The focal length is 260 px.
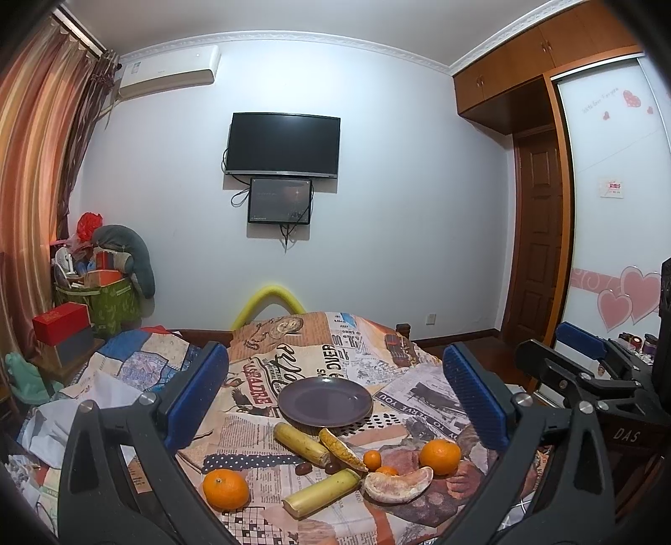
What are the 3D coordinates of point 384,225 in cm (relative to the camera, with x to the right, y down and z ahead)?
(33.8, -31.8, 179.2)

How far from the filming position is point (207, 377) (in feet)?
0.288

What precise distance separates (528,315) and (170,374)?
2.538 m

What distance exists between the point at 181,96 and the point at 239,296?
155.9cm

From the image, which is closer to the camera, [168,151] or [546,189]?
[168,151]

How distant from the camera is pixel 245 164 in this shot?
4.766 ft

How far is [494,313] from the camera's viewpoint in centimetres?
221.1

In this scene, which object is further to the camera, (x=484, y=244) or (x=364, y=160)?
(x=484, y=244)

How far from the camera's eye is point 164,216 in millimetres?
1439

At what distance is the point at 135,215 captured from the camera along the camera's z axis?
1.377 meters

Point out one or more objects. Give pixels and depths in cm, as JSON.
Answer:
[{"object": "purple plate", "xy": [325, 399], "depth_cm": 50.2}]

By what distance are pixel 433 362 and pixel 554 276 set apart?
165.4 centimetres

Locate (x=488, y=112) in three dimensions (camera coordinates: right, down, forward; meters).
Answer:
(1.256, -1.308, 1.563)

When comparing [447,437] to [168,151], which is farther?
[168,151]

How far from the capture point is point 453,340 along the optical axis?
2.108 m

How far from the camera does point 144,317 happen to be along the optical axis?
1495mm

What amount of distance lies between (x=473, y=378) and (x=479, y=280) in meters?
2.348

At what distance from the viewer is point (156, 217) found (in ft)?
4.676
